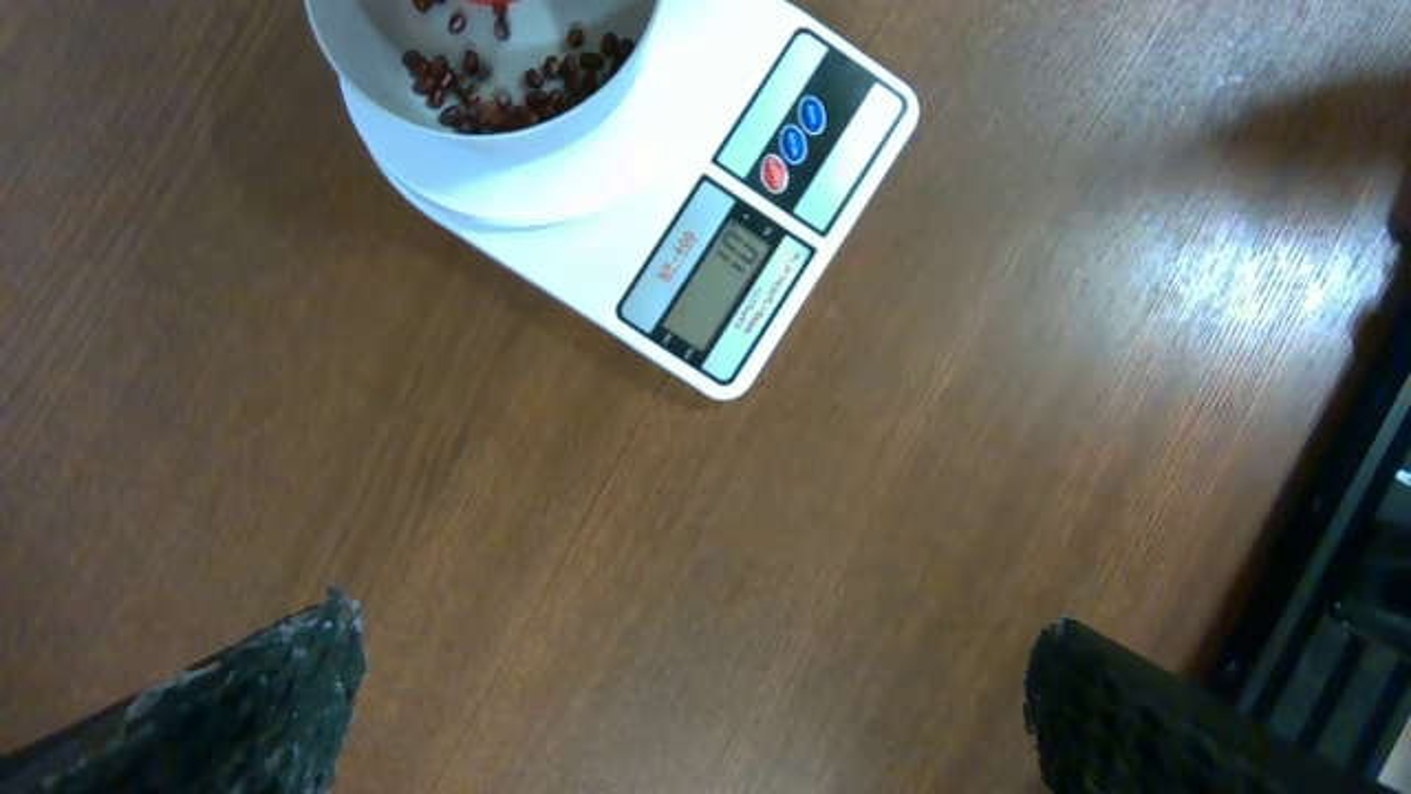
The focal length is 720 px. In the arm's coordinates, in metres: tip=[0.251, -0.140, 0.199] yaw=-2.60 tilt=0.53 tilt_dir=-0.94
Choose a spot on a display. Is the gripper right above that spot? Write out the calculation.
Display: pixel (737, 254)
Spot straight below the gripper: (729, 512)
Gap right in the image ≈ 0.003 m
Gap up in the image ≈ 0.106 m
Image right, in the arm's axes = (cos(yaw), sin(yaw)) = (cos(-2.60), sin(-2.60)) = (-0.857, -0.516)
Image up, in the arm's axes = (-sin(yaw), cos(yaw)) = (0.516, -0.857)
Move = gap right * image right + gap up * image up = 0.003 * (-0.857, -0.516) + 0.106 * (0.516, -0.857) = (0.052, -0.092) m
Target = tip + move = (0.251, -0.140) + (0.052, -0.092) = (0.303, -0.232) m
Distance to move = sqrt(0.052^2 + (-0.092)^2) = 0.106 m
Lined up (within 0.02 m)? 0.106 >= 0.02, so no
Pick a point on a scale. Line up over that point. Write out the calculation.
Scale: pixel (713, 188)
Spot straight below the gripper: (729, 512)
Gap right in the image ≈ -0.007 m
Gap up in the image ≈ 0.132 m
Image right, in the arm's axes = (cos(yaw), sin(yaw)) = (cos(-2.60), sin(-2.60)) = (-0.857, -0.516)
Image up, in the arm's axes = (-sin(yaw), cos(yaw)) = (0.516, -0.857)
Move = gap right * image right + gap up * image up = -0.007 * (-0.857, -0.516) + 0.132 * (0.516, -0.857) = (0.074, -0.110) m
Target = tip + move = (0.251, -0.140) + (0.074, -0.110) = (0.325, -0.250) m
Distance to move = sqrt(0.074^2 + (-0.110)^2) = 0.133 m
Lined up to begin with (within 0.02 m)? 0.133 >= 0.02, so no
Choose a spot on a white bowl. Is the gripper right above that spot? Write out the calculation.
White bowl: pixel (369, 31)
Spot straight below the gripper: (729, 512)
Gap right in the image ≈ -0.127 m
Gap up in the image ≈ 0.173 m
Image right, in the arm's axes = (cos(yaw), sin(yaw)) = (cos(-2.60), sin(-2.60)) = (-0.857, -0.516)
Image up, in the arm's axes = (-sin(yaw), cos(yaw)) = (0.516, -0.857)
Move = gap right * image right + gap up * image up = -0.127 * (-0.857, -0.516) + 0.173 * (0.516, -0.857) = (0.198, -0.083) m
Target = tip + move = (0.251, -0.140) + (0.198, -0.083) = (0.449, -0.223) m
Distance to move = sqrt(0.198^2 + (-0.083)^2) = 0.215 m
Lined up (within 0.02 m)? 0.215 >= 0.02, so no
